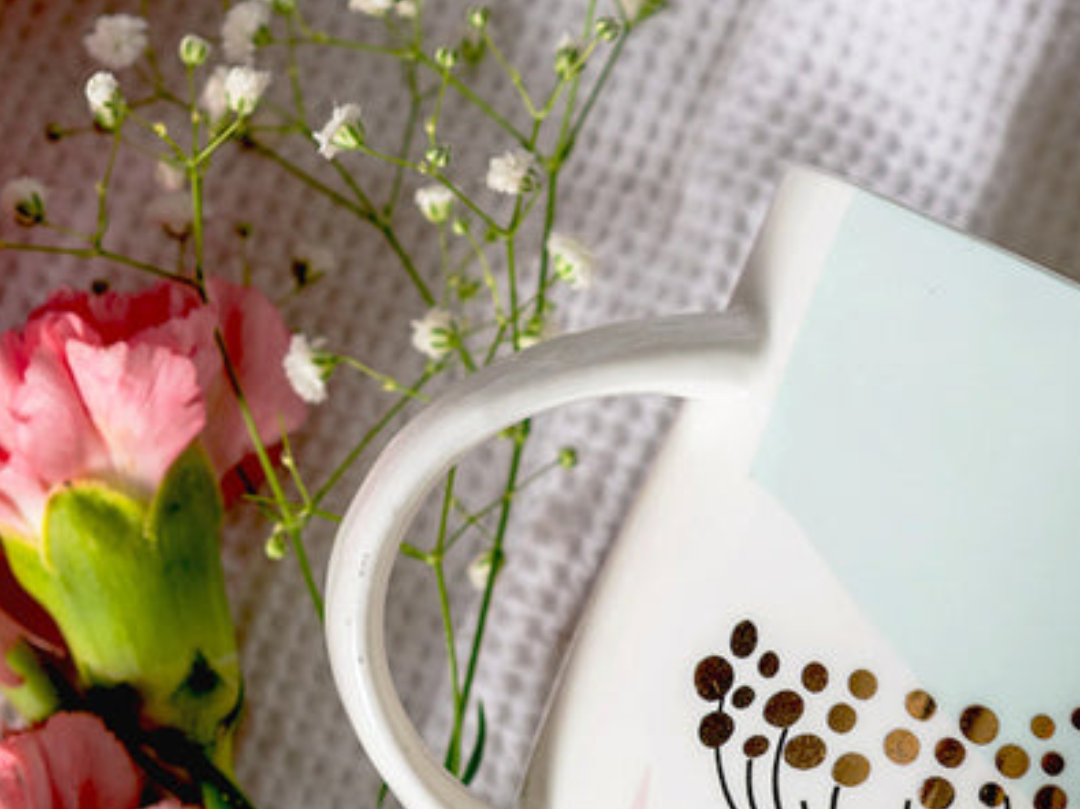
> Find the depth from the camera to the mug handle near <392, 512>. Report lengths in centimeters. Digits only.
31.4
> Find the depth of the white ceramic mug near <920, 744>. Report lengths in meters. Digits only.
0.305
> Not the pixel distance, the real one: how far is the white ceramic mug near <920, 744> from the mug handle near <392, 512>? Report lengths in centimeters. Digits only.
5.9
